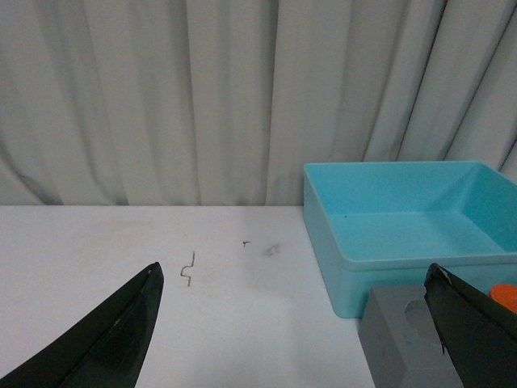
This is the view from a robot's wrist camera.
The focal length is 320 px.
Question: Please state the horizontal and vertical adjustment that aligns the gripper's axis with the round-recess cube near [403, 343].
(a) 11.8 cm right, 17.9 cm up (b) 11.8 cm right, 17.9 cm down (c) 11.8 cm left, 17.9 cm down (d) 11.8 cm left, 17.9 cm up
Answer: (b)

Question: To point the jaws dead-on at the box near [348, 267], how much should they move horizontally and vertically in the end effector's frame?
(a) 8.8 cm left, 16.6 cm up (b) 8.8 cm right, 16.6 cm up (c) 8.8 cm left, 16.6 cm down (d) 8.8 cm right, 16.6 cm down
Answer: (d)

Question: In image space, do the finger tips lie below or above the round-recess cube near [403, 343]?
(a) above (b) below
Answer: (a)

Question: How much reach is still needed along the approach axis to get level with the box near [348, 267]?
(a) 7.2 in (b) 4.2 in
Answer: (a)

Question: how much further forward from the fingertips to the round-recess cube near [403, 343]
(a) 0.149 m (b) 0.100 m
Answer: (b)

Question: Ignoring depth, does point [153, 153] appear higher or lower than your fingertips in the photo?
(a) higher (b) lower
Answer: (a)

